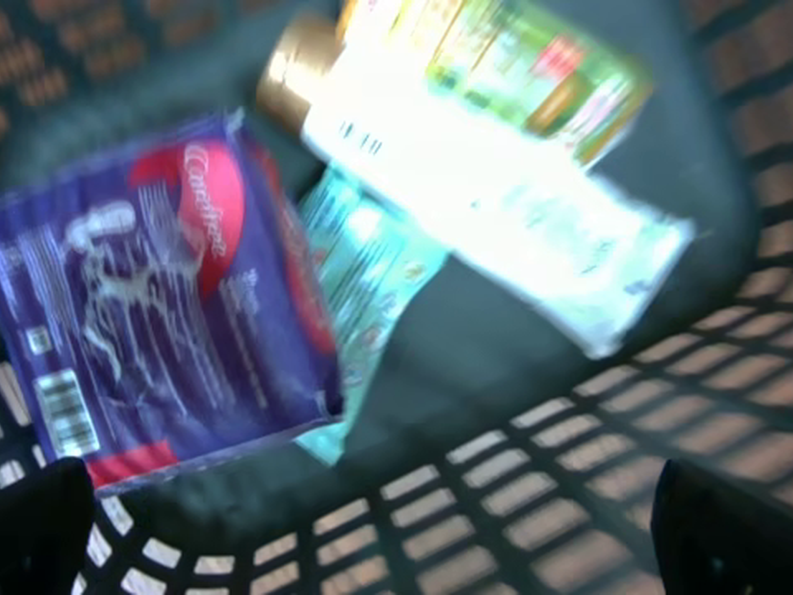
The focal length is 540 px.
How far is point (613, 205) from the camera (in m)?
0.25
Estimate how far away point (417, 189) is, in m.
0.23
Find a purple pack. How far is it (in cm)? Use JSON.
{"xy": [142, 257], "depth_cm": 20.1}
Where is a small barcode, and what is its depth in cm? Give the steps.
Pixel: (70, 423)
Edge pixels: (46, 421), (86, 408)
Size in pixels = √((86 - 46)² + (421 - 408)²) = 42 px
Real size ≈ 1.7 cm
Distance = focal length · real size / size in pixels = 540 · 1.7 / 42 = 21.9 cm
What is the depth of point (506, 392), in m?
0.29
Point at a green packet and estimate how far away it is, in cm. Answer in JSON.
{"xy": [379, 258], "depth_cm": 25.6}
